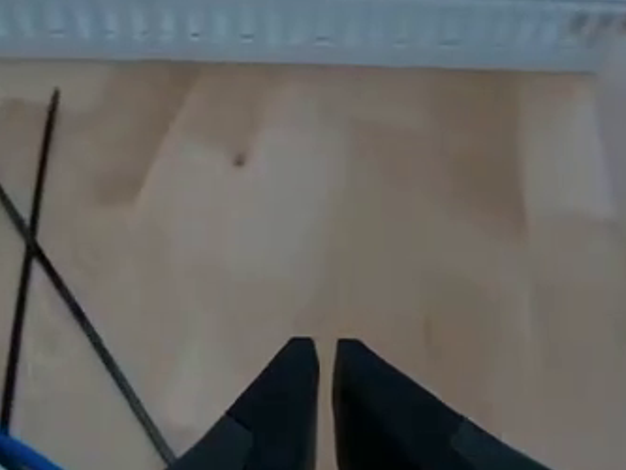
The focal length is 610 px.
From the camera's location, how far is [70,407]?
20.3 cm

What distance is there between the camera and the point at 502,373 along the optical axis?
23.8cm

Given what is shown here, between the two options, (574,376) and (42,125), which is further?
(42,125)

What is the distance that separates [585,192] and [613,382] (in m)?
0.11

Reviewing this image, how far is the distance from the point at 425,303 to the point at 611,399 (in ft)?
0.25

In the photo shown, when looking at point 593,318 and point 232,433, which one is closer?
point 232,433

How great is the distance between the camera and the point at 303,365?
0.09m

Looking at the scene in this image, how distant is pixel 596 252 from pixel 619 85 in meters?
0.14

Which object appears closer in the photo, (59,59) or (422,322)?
(422,322)

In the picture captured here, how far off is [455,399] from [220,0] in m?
0.23

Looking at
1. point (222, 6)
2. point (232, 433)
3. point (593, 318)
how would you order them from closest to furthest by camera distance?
point (232, 433), point (593, 318), point (222, 6)

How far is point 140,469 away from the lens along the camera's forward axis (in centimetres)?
19.3

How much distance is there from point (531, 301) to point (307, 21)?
184mm

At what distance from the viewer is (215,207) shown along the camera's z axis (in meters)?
0.27

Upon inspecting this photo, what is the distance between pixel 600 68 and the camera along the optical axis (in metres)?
0.39

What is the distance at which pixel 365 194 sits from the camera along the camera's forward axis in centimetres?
29.0

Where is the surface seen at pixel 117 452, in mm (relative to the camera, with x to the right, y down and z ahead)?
(-65, 72, 195)

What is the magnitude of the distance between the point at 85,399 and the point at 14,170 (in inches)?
4.81

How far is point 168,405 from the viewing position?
20.9 centimetres

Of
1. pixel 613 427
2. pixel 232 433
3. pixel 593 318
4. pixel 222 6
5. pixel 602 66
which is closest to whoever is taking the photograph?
pixel 232 433

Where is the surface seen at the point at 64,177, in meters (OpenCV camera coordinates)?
(-0.113, -0.026, 0.270)

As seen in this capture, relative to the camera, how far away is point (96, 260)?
0.24 metres

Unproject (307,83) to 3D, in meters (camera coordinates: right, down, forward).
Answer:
(-0.004, -0.082, 0.339)
